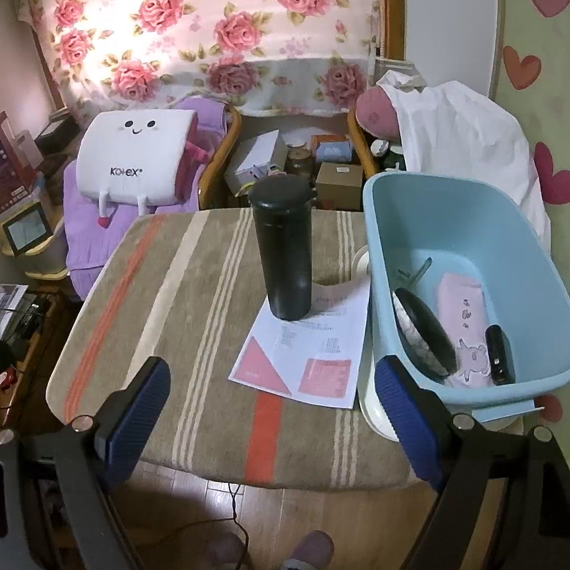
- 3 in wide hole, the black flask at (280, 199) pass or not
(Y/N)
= Y
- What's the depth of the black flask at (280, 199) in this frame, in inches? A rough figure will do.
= 12
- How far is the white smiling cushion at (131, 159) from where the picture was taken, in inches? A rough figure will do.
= 30
